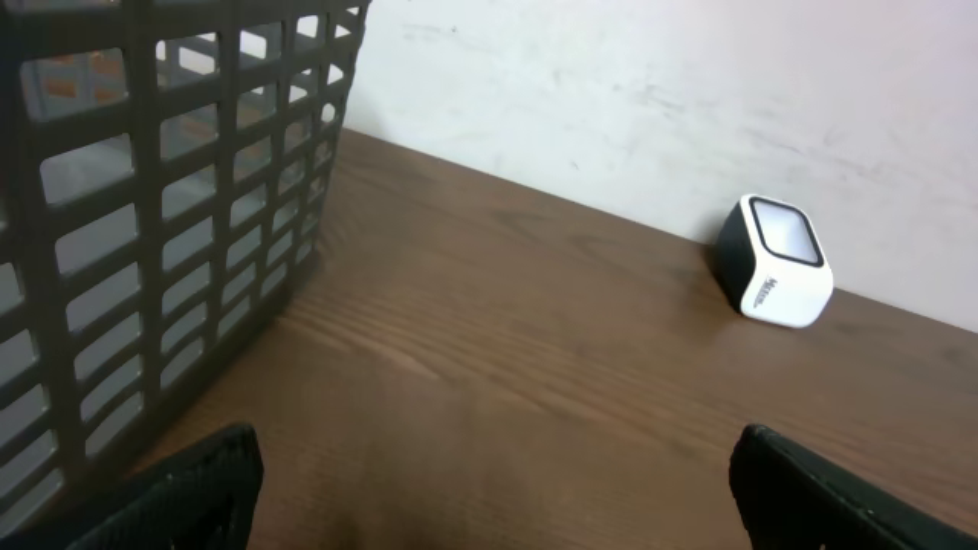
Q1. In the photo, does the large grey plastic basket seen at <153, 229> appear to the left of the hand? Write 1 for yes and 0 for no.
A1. 1

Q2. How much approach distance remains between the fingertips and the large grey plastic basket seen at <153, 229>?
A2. 8.2 cm

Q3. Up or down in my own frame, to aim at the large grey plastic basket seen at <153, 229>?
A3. Up

